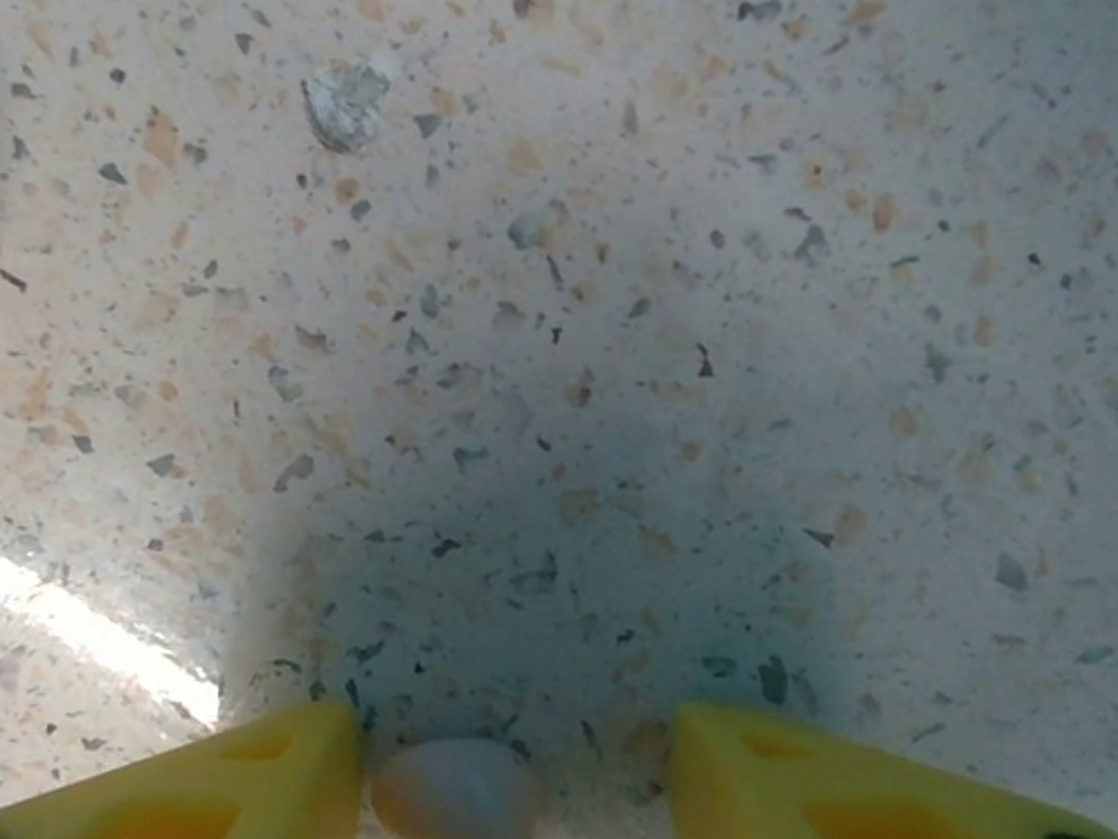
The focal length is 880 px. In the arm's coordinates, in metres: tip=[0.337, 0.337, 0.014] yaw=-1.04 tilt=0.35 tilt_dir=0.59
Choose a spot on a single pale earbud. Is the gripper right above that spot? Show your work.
Single pale earbud: at (453, 797)
Where the gripper would land: (513, 745)
Offset right in the image ≈ -0.006 m
Offset up in the image ≈ -0.001 m
Image right, in the arm's axes = (cos(yaw), sin(yaw)) = (cos(-1.04), sin(-1.04)) = (0.506, -0.862)
Image up, in the arm's axes = (-sin(yaw), cos(yaw)) = (0.862, 0.506)
Move = offset right × image right + offset up × image up = -0.006 × (0.506, -0.862) + (-0.001) × (0.862, 0.506) = (-0.004, 0.005) m
Goal = tip + move = (0.337, 0.337) + (-0.004, 0.005) = (0.333, 0.342) m
Distance to move = √((-0.004)² + 0.005²) = 0.006 m
Lined up (within 0.02 m)? 0.006 < 0.02, so yes
